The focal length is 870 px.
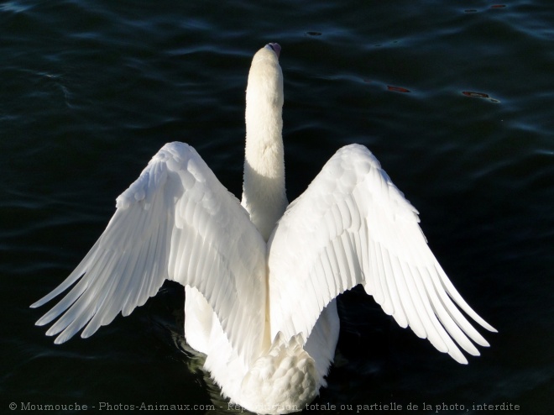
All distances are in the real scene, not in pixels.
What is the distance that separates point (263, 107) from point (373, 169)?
113 cm

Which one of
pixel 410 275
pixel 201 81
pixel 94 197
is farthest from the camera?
pixel 201 81

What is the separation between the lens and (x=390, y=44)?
409 inches

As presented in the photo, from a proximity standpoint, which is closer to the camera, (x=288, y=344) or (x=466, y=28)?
(x=288, y=344)

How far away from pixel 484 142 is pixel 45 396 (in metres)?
5.09

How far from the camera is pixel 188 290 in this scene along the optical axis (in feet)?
22.0

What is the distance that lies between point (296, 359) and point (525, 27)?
652 centimetres

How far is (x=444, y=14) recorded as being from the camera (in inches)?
428

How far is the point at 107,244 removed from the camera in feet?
17.4

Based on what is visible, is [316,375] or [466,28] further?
[466,28]

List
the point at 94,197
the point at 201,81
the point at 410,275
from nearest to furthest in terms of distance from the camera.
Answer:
1. the point at 410,275
2. the point at 94,197
3. the point at 201,81

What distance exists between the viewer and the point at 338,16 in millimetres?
10898

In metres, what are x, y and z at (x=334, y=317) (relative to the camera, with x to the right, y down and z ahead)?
(0.44, 0.85, 6.70)

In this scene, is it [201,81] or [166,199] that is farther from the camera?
[201,81]

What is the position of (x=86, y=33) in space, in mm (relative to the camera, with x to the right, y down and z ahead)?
(-2266, -2075, 10398)

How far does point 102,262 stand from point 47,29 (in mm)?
5873

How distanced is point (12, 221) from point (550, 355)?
474cm

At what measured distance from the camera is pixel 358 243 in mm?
5613

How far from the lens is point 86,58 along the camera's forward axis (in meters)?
9.98

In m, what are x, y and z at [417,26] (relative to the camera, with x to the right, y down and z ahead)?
(1.72, -2.21, 10.67)

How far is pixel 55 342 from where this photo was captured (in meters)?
5.20

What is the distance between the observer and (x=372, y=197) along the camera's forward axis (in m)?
5.52

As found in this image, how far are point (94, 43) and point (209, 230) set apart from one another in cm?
533
